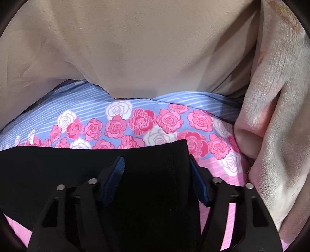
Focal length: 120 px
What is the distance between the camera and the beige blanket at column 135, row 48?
About 9.3 centimeters
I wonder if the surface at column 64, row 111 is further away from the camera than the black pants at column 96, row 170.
Yep
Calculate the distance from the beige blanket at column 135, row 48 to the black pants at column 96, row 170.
About 11.6 centimeters
